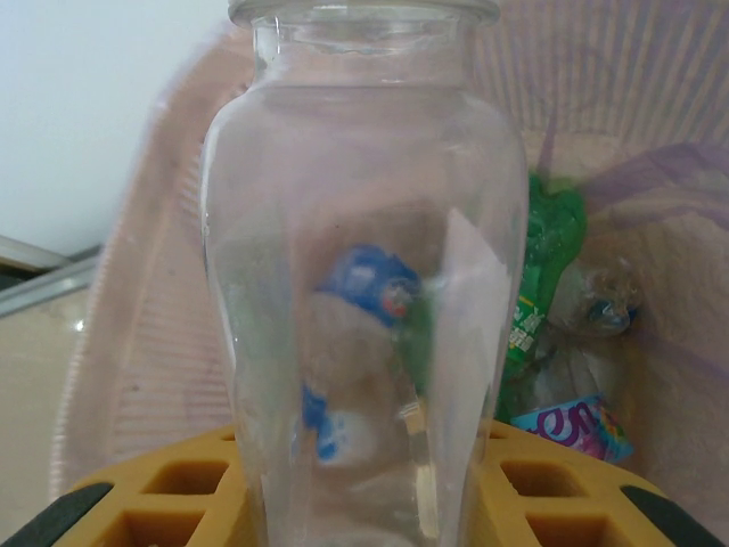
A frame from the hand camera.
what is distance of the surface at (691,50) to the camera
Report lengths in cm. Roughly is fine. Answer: 15 cm
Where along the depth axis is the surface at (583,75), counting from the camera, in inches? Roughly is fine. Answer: 7 in
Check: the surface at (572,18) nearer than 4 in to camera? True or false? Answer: False
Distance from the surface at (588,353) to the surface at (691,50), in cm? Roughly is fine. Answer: 23 cm
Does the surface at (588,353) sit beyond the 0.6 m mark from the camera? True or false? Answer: False
